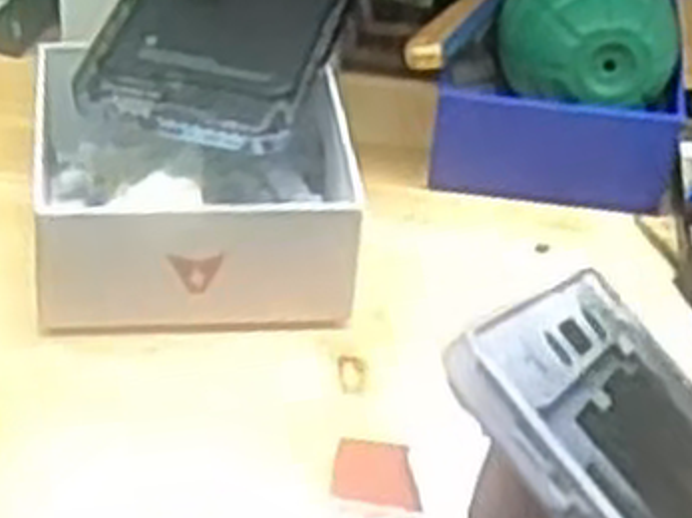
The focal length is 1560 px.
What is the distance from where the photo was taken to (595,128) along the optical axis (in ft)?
1.771

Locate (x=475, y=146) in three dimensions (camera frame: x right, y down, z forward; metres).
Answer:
(0.044, -0.039, 0.546)

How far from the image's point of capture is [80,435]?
45.7 centimetres

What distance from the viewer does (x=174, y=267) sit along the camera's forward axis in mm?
477

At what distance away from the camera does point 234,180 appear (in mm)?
533

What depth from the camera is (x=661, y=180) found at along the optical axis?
550 mm

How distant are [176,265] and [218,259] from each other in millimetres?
13

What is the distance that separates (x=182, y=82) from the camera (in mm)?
513

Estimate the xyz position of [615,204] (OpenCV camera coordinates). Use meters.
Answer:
(0.092, -0.019, 0.556)

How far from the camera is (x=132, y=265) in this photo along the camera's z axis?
0.475m

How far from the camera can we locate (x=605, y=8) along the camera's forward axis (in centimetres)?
52.9

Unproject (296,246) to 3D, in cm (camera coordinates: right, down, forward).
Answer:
(-1.5, -0.4, 47.9)

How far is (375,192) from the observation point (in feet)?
1.800
